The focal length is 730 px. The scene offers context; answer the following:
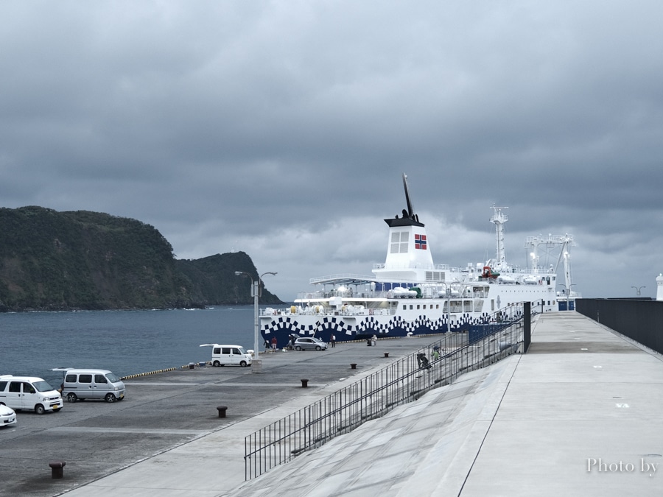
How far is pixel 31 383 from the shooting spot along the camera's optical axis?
32.1 meters

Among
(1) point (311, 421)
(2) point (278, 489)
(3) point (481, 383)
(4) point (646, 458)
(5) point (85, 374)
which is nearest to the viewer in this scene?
(4) point (646, 458)

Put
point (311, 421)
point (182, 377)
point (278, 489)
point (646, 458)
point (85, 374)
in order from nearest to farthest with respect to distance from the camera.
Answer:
point (646, 458) → point (278, 489) → point (311, 421) → point (85, 374) → point (182, 377)

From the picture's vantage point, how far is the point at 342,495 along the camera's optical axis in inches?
470

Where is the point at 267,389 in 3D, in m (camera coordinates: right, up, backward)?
(-3.45, -7.57, -39.09)

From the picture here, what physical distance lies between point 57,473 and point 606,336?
95.1 feet

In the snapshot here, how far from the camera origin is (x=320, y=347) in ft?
225

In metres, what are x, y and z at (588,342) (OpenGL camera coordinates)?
(12.07, -4.40, -34.40)

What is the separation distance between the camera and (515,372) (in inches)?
883

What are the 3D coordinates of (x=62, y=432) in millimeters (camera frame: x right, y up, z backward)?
(-10046, -6876, -27260)

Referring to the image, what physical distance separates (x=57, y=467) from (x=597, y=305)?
51.0 meters

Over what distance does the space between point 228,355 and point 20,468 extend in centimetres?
3151

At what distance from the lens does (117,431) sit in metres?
27.4

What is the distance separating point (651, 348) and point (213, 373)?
2821 cm

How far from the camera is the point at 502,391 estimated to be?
18.3m

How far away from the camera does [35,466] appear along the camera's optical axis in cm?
2168

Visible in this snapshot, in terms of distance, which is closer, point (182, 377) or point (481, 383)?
point (481, 383)

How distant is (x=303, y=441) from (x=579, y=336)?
19.7 meters

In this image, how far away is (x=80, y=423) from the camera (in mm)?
29322

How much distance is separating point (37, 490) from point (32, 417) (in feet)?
42.6

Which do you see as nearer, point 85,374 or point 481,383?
point 481,383

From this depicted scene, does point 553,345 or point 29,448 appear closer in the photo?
point 29,448

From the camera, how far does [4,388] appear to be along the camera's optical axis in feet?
107
